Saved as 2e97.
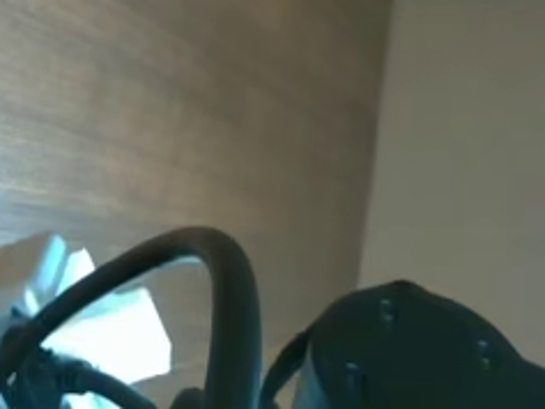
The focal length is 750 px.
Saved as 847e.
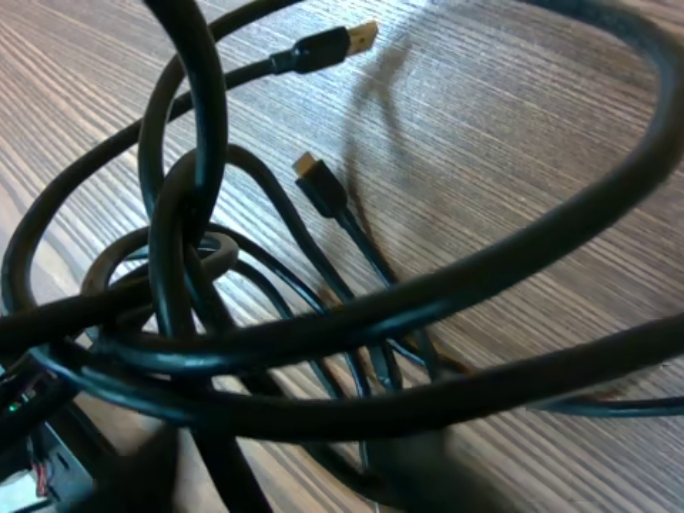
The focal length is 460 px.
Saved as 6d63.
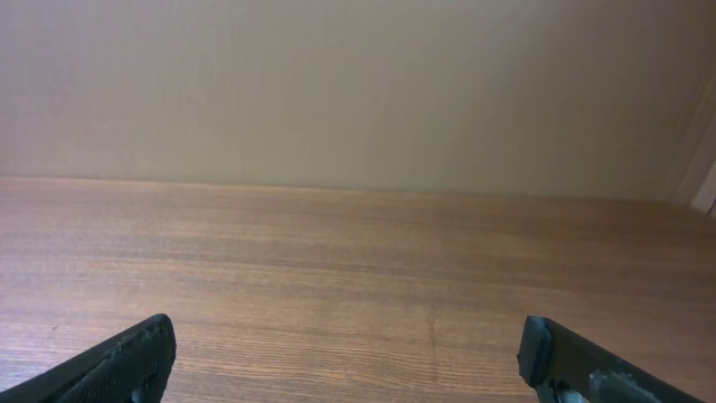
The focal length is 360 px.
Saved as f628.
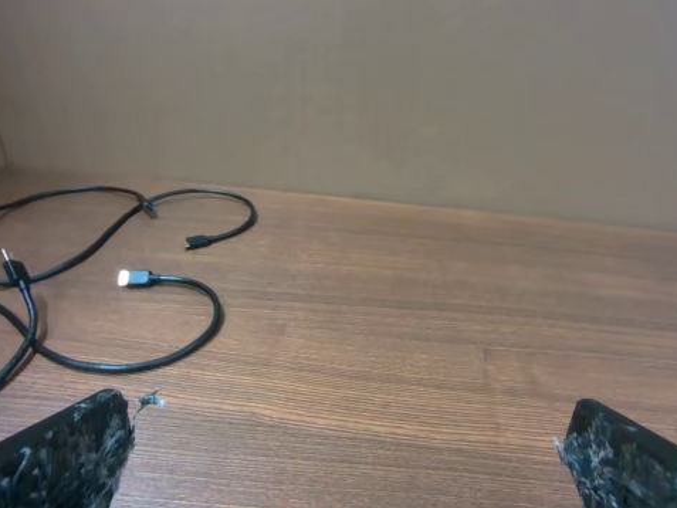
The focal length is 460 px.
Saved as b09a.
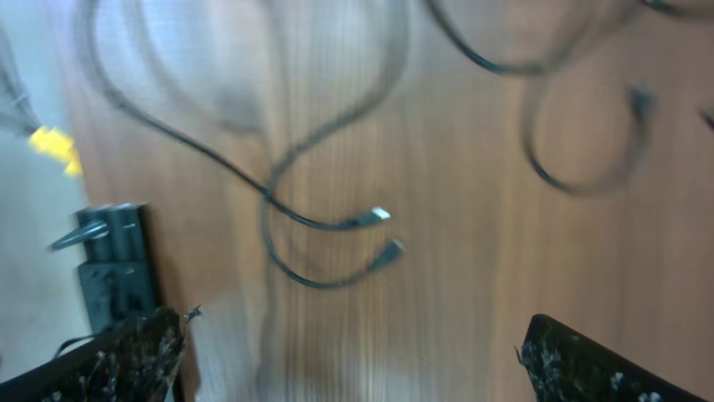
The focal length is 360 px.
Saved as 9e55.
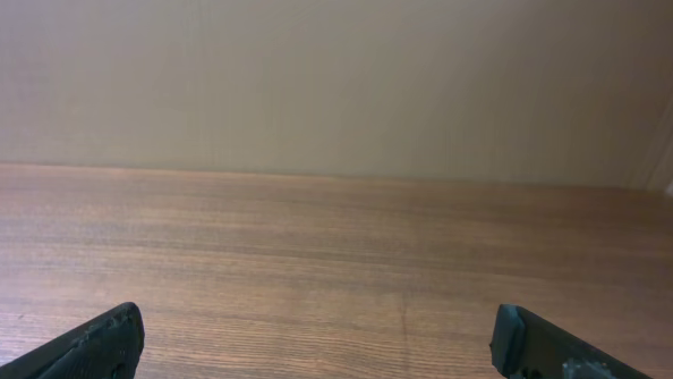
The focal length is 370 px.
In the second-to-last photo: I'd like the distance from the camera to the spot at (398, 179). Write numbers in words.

Thirty-six centimetres.

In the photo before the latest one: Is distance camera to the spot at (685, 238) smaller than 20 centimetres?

No.

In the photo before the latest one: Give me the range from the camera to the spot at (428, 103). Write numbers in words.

Thirty-four centimetres.

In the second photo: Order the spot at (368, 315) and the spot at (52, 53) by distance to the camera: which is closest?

The spot at (368, 315).

